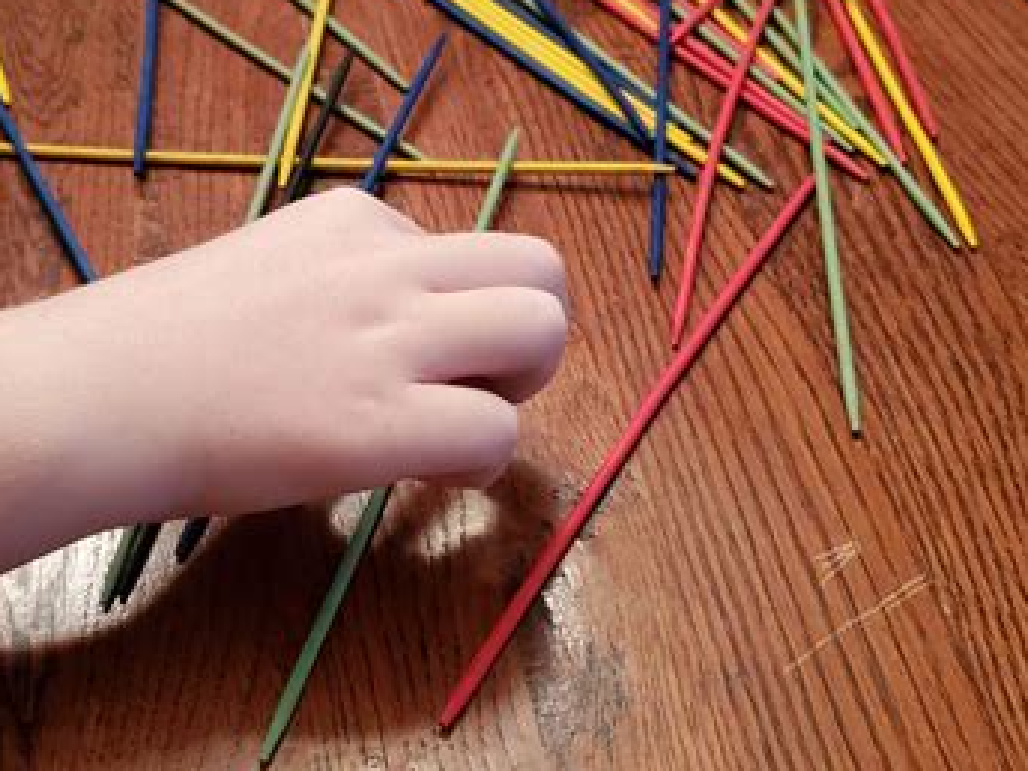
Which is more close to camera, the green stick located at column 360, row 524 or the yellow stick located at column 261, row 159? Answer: green stick
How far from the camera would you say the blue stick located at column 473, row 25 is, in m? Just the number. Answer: 0.540
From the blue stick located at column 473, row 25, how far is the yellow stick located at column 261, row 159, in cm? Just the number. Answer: 8.4
